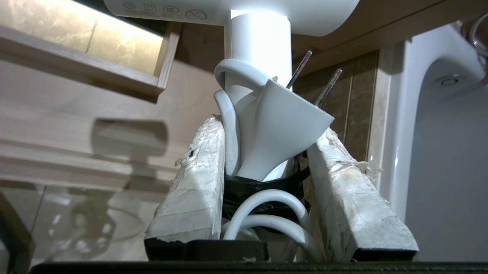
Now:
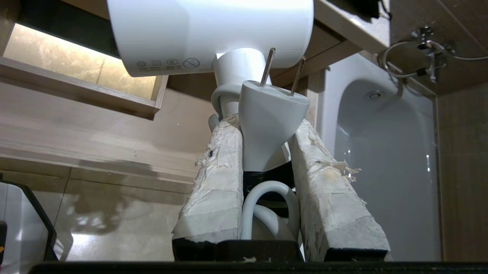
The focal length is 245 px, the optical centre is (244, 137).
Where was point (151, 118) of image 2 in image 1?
[154, 101]
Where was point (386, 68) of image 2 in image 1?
[474, 44]
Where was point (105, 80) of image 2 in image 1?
[97, 47]
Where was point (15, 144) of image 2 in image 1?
out of view
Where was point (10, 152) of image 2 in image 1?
out of view
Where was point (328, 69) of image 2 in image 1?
[409, 41]
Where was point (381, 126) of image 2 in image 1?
[445, 121]
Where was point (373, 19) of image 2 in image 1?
out of view
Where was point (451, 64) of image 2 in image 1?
out of view
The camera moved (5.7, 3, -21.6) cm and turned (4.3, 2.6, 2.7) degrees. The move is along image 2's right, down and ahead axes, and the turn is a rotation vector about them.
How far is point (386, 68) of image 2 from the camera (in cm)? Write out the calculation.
In image 1: (474, 44)
Lens distortion: small
Without the rotation = (474, 44) rotated by (-4.3, -2.6, -2.7) degrees = (445, 58)
Parallax in x = 445 - 386 = 59 px
Pixels from centre = 445 - 244 = 201 px
Depth = (focal length * move right - pixels from centre * move ahead) / parallax = (245 * 5.7 - 201 * (-21.6)) / 59 = (1396.5 - (-4341.6)) / 59 = 5738.1 / 59 = 97.3 cm
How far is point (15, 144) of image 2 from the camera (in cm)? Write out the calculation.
In image 1: out of view, so can't triangulate
Depth by eye ~ 60.1 cm
